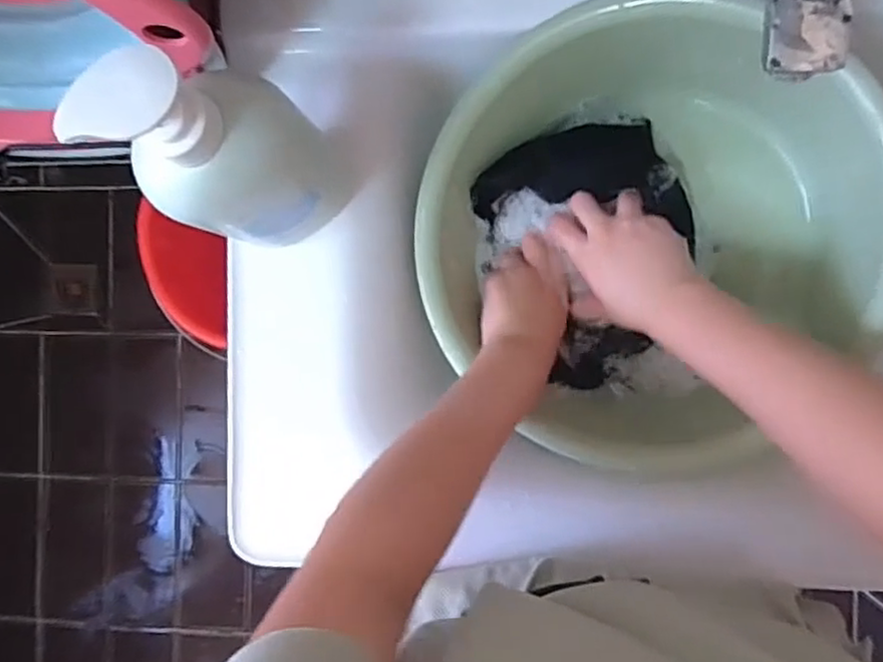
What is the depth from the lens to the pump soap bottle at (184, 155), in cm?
36.9
